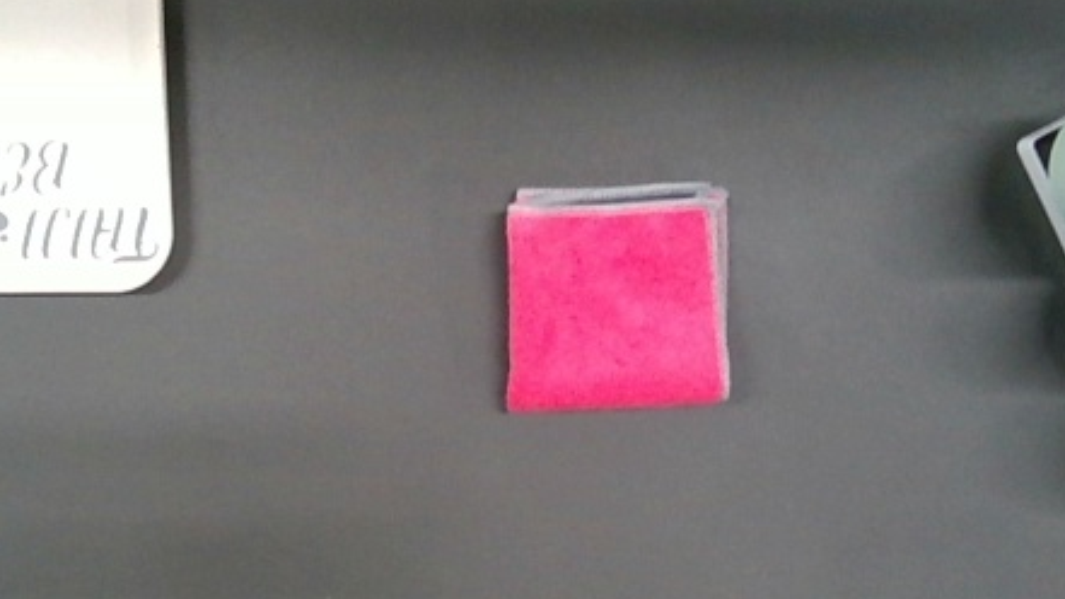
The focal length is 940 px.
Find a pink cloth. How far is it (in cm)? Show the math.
Location: (614, 266)
Edges: (615, 190), (618, 407)
Span in pixels = √((618 − 615)² + (407 − 190)²) = 217 px
True span ≈ 11.9 cm
Distance from the camera = focal length × true span / span in pixels = 940 × 11.9 / 217 = 51.5 cm
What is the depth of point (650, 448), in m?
0.534
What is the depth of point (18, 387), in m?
0.548
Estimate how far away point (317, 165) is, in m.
0.523
